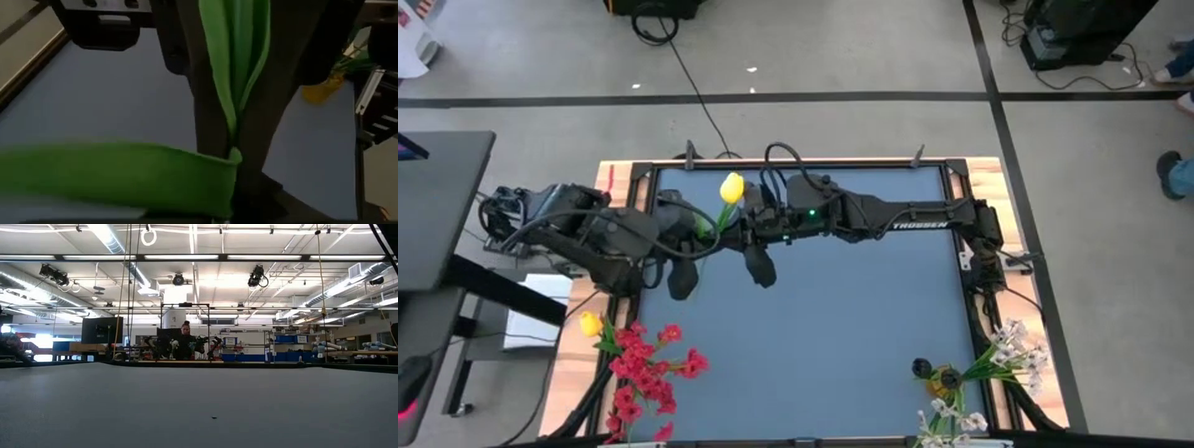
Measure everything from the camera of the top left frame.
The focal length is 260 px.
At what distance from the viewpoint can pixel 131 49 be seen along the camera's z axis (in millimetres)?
672

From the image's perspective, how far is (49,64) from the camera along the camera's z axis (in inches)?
23.72

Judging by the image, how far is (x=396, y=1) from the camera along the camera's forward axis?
99 mm

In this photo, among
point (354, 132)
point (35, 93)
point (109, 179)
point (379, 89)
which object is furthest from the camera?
point (379, 89)

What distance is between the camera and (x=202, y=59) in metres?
0.079

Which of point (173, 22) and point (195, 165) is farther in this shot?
point (173, 22)

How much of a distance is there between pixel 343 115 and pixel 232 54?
0.683 metres

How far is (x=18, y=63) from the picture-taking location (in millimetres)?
1667

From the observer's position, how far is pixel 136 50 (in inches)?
26.50

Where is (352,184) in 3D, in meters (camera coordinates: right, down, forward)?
(0.323, 0.153, 0.549)

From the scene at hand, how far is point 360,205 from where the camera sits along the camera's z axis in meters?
0.519

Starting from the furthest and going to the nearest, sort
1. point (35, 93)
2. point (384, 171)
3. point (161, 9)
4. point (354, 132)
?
point (384, 171) > point (354, 132) > point (35, 93) > point (161, 9)

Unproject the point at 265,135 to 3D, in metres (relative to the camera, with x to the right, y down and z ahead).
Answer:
(0.019, 0.007, 0.076)

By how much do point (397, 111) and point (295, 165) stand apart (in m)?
0.422

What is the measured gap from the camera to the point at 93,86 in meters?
0.586

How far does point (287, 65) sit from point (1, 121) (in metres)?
0.593

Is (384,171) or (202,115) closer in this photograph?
(202,115)

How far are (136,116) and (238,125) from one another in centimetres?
50.5

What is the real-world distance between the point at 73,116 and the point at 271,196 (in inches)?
21.33

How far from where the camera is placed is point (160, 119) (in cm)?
56.5

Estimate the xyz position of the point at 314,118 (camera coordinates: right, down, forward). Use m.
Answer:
(0.279, 0.016, 0.639)

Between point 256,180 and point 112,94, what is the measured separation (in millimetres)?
549

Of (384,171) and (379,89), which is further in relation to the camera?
(384,171)
